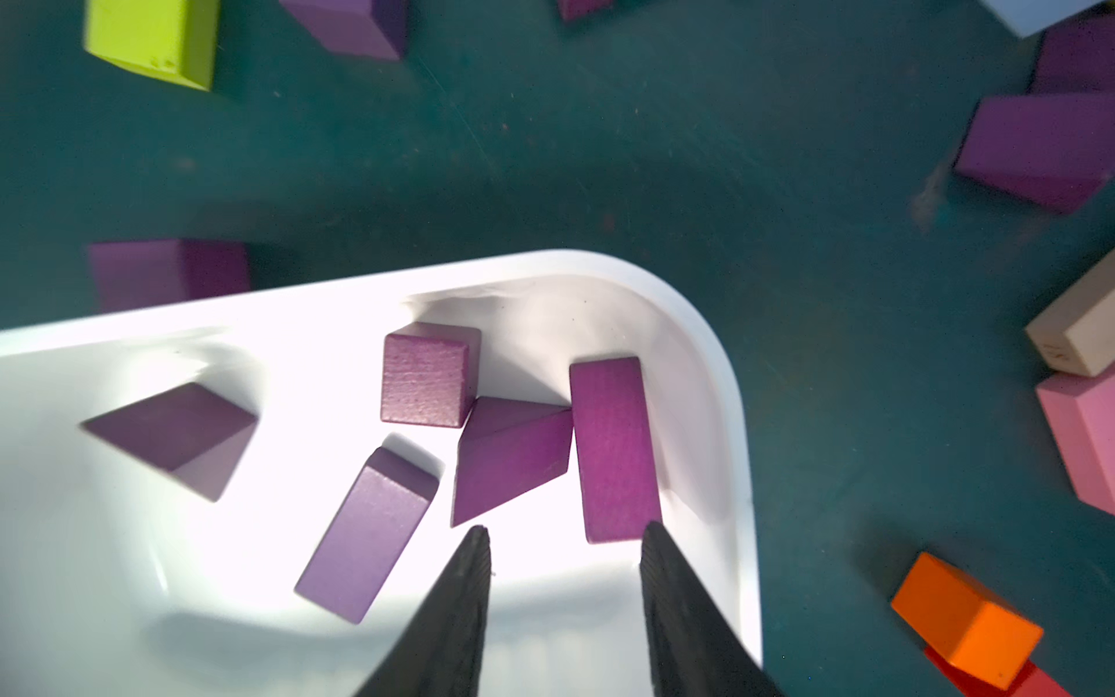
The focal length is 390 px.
Judging by the image, how wide do you think the purple brick at pixel [358, 553] is? Round it. Don't use digits.
=> One inch
